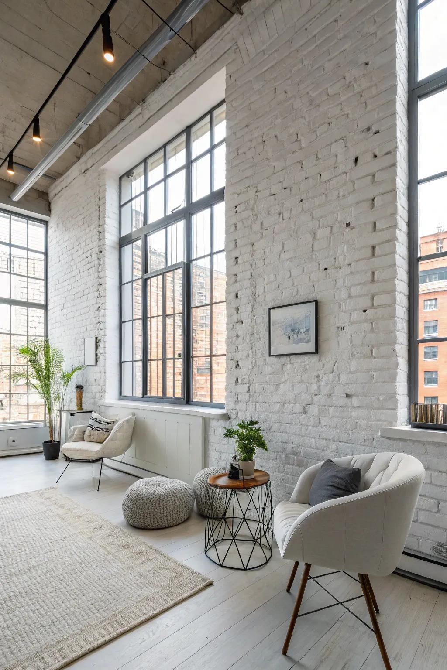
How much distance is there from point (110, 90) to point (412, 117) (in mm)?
2846

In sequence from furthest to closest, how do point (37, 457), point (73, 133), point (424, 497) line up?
point (37, 457)
point (73, 133)
point (424, 497)

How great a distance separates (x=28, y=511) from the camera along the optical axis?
11.3ft

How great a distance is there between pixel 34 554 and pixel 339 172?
10.7 ft

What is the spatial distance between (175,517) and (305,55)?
3600mm

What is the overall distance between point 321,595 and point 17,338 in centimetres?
608

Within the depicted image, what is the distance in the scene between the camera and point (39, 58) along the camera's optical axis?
13.9 feet

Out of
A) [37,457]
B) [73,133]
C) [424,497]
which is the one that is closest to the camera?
[424,497]

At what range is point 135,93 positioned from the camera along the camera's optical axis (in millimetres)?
4734

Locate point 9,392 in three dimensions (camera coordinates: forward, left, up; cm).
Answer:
(630, 339, -91)

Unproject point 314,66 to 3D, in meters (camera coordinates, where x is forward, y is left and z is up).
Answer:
(2.89, -0.66, 1.95)

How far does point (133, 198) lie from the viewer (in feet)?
18.3

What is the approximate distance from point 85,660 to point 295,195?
2.97 meters

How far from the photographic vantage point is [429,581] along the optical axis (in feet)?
7.18

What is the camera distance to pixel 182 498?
10.1 ft

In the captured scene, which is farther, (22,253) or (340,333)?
(22,253)

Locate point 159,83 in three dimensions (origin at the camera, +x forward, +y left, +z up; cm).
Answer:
(452, 73, 286)

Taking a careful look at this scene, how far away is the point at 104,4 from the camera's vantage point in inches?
143

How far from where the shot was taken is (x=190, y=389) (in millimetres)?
4332

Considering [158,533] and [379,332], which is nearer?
[379,332]

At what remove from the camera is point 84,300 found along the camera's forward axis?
19.4 ft

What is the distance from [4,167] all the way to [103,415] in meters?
4.12

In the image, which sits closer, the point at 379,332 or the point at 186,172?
the point at 379,332
